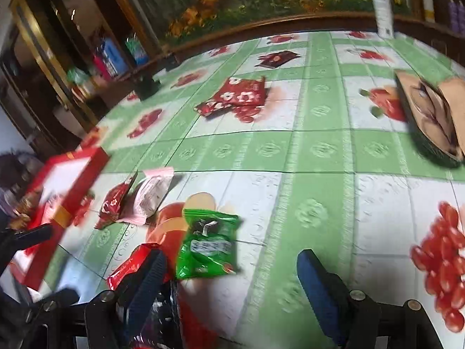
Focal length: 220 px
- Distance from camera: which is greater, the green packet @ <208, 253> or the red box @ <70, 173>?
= red box
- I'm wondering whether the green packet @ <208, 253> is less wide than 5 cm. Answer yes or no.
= yes
